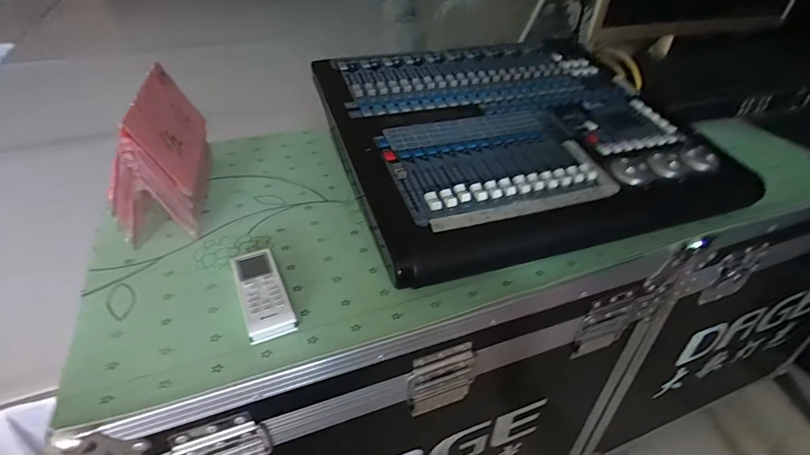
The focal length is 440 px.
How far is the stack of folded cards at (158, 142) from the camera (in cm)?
56.6
